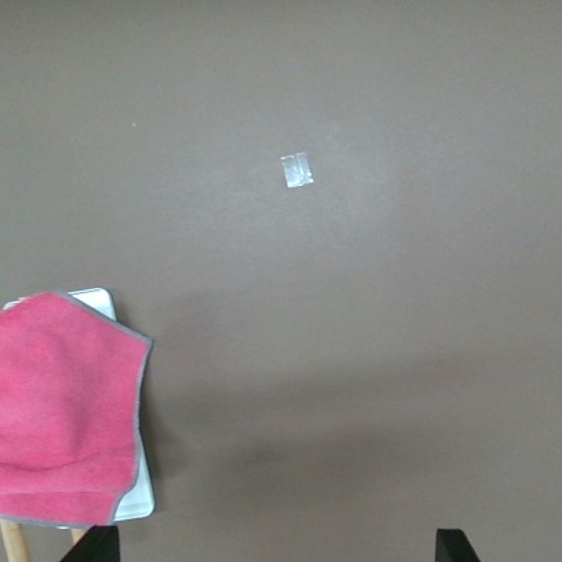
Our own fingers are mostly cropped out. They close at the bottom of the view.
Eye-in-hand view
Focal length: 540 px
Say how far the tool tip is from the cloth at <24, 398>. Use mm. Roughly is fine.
About 328 millimetres
